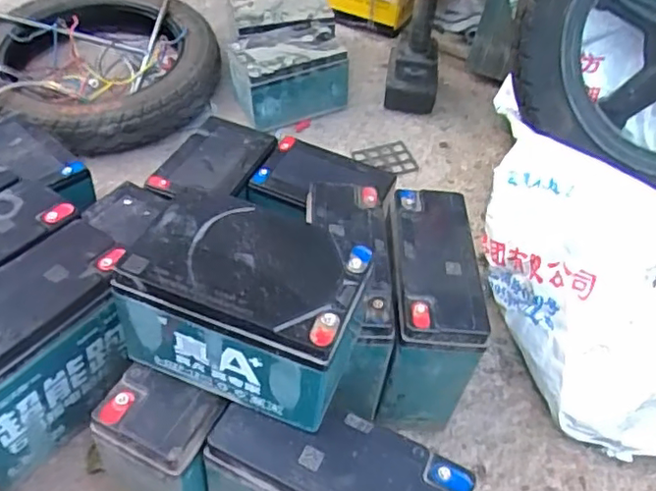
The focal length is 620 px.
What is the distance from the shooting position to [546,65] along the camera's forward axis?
66.6cm

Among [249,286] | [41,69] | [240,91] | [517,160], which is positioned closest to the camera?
[249,286]

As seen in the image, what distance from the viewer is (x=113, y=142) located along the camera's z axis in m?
0.831

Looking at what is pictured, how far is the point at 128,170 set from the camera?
2.822 feet

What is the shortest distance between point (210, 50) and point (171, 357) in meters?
0.625

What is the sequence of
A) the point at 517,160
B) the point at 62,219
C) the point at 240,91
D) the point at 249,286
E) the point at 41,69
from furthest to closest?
the point at 41,69 > the point at 240,91 > the point at 517,160 > the point at 62,219 > the point at 249,286

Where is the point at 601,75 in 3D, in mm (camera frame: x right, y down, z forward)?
(310, -193, 704)

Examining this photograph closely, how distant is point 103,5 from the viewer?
3.288 feet

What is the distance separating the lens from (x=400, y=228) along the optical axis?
0.593 m

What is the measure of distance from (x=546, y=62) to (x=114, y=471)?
573mm

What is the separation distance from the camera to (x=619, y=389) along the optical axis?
586 millimetres

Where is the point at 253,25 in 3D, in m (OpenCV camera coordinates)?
(-0.113, -0.335, 0.945)

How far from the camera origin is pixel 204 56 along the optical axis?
0.924 meters

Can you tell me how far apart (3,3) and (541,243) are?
101.8 cm

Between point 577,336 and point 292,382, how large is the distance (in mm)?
350

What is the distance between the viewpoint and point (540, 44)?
665mm

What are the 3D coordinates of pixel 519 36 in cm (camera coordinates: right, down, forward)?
(20.6, -22.4, 66.8)

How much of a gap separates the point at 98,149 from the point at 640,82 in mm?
669

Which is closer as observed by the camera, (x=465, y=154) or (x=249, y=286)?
(x=249, y=286)

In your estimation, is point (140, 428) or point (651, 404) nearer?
point (140, 428)

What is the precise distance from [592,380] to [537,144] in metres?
0.248

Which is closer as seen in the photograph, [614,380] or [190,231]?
[190,231]

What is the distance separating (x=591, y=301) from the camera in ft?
2.006
